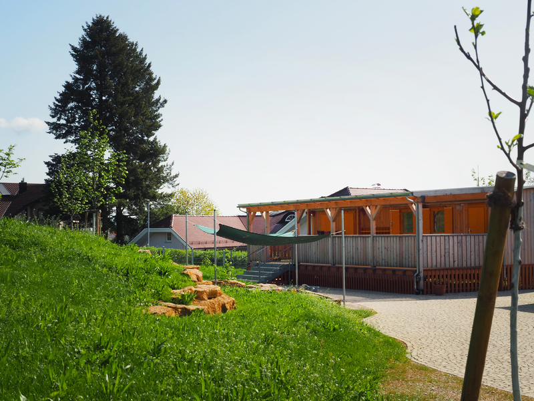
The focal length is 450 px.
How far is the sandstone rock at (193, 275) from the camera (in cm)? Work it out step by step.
Edge pixels: (182, 272), (202, 273)
Actual span ≈ 41.8 cm
Span in pixels = √((202 - 182)² + (273 - 272)²) = 20 px
Depth = focal length · actual span / span in pixels = 450 · 41.8 / 20 = 940.5 cm
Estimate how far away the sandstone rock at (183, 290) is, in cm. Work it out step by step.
Edge pixels: (173, 293), (195, 288)
Actual span ≈ 37.9 cm
Span in pixels = √((195 - 173)² + (293 - 288)²) = 23 px
Depth = focal length · actual span / span in pixels = 450 · 37.9 / 23 = 741.5 cm
